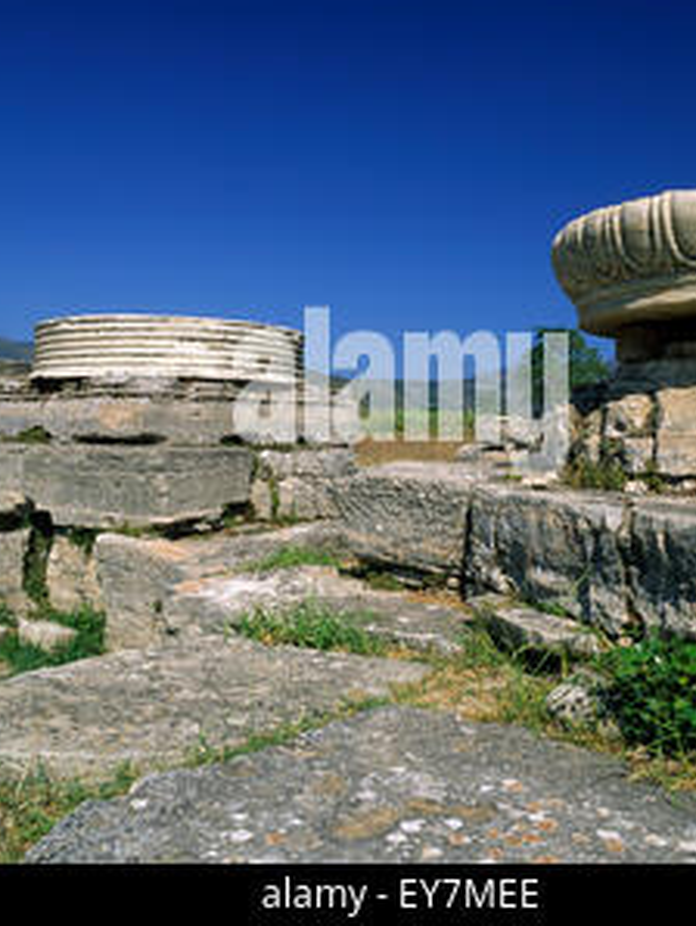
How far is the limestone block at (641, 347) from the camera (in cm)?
431.2
